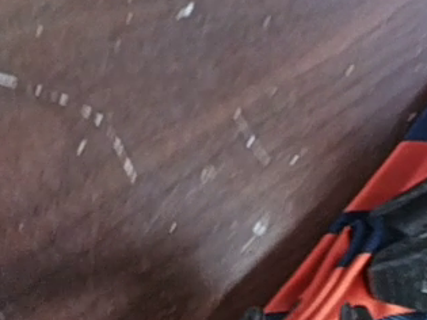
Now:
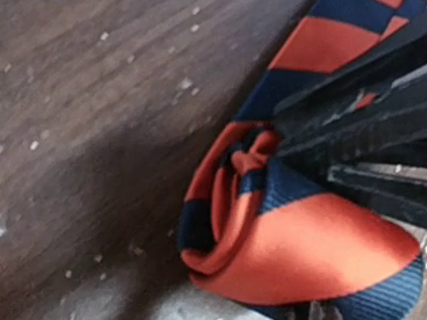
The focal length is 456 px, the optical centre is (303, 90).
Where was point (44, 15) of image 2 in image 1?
[301, 47]
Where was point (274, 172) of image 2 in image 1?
moved
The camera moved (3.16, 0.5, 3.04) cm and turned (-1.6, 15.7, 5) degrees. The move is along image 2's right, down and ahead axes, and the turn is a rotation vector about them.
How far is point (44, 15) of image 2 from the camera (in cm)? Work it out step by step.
In image 1: (301, 47)
Lens distortion: too large to triangulate
Depth ~ 11.6 cm
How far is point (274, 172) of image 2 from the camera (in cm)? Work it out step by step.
In image 1: it moved, so can't triangulate
Depth ~ 9.8 cm
